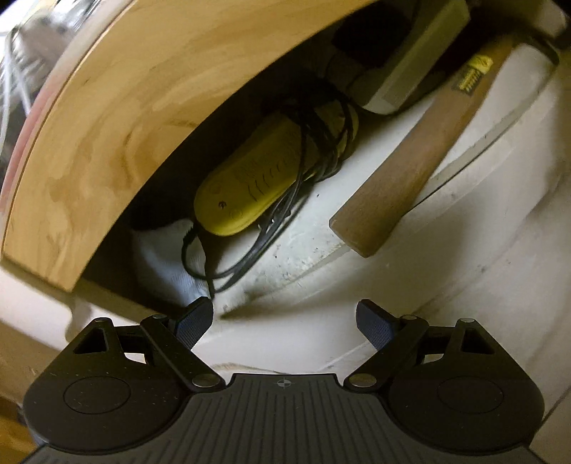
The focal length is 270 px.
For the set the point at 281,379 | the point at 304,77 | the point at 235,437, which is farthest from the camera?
the point at 304,77

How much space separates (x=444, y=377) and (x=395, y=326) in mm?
45

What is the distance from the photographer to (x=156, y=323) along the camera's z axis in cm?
9.0

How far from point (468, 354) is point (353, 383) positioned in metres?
0.039

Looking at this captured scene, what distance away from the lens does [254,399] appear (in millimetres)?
54

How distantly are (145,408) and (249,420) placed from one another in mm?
24

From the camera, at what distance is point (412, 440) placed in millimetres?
38

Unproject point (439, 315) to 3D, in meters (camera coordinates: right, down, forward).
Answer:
(0.115, 0.055, 0.167)

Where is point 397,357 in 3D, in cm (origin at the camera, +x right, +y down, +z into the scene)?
(3.5, 3.6, 7.0)

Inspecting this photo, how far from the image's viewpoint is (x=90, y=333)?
0.075 metres

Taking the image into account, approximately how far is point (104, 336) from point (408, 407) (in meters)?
0.096

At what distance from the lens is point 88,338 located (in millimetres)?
73

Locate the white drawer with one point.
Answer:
(314, 264)

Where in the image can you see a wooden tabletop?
[118, 118]

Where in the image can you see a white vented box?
(410, 64)

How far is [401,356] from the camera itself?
0.070m

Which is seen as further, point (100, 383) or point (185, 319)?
point (185, 319)

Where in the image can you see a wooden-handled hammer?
[414, 167]

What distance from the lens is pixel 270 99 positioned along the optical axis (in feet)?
0.564

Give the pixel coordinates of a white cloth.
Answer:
[167, 257]

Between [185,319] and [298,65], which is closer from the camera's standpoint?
[185,319]

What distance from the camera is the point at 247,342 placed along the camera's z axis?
0.641 ft

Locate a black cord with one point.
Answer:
(248, 260)
